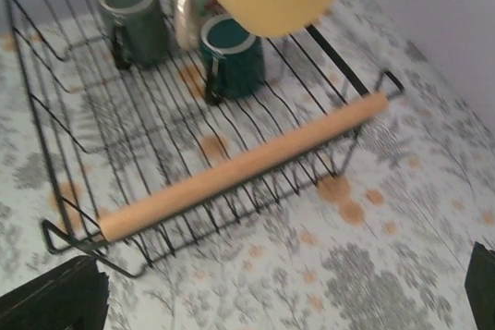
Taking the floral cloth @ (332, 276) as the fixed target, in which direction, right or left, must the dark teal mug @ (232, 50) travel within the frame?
right

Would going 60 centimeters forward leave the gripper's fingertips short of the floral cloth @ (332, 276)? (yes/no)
no

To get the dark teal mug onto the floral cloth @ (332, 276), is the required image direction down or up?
down

